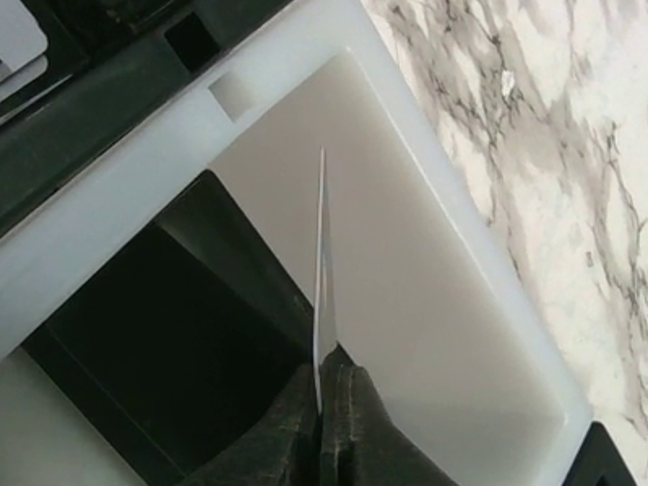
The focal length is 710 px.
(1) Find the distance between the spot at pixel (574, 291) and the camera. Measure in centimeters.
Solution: around 30.6cm
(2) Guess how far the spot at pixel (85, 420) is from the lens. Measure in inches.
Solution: around 6.6in
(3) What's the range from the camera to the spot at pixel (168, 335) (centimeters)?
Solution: around 16.9cm
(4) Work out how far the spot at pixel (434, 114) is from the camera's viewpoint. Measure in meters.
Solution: around 0.258m
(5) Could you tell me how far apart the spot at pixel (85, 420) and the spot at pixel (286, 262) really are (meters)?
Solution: around 0.062m
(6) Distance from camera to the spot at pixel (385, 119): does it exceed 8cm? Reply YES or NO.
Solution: YES
